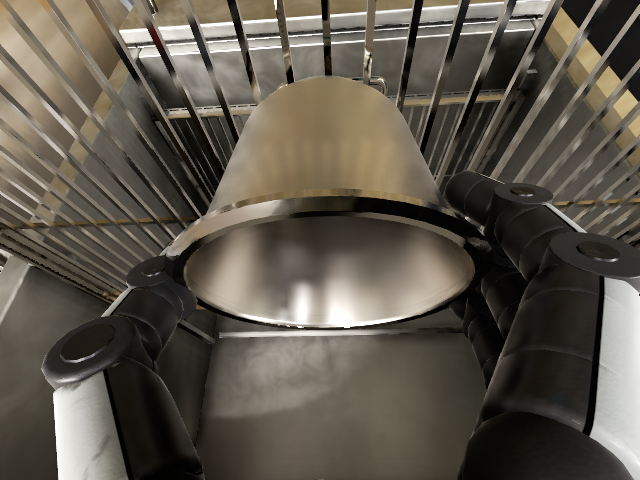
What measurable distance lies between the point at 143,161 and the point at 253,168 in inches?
17.02

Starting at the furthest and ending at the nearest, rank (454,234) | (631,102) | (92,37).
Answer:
(631,102)
(92,37)
(454,234)

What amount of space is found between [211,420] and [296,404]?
0.538ft

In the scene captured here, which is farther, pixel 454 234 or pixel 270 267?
pixel 270 267

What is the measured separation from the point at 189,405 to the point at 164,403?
585 mm

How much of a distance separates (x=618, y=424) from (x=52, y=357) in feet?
0.372

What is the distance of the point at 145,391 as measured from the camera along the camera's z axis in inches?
2.83

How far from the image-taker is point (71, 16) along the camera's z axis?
723 mm

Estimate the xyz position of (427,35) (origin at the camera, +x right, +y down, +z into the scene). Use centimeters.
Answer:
(14.6, -27.8, 42.1)

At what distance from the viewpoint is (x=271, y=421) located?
0.582 m

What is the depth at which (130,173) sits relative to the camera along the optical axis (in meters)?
0.418

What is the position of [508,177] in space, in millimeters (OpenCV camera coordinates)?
(299, -99, 491)

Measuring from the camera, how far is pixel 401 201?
73 millimetres

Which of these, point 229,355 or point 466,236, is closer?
point 466,236

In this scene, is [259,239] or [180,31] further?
[180,31]

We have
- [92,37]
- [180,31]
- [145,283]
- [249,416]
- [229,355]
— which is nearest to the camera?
[145,283]

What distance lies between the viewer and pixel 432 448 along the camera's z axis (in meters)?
0.546

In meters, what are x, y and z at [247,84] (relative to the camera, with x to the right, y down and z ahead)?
(-0.112, -0.241, 0.479)

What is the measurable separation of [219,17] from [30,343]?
45.2 centimetres

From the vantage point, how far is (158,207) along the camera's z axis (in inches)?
18.95

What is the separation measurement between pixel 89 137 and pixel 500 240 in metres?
0.433

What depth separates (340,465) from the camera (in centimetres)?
54.2

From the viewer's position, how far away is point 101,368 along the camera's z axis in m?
0.077
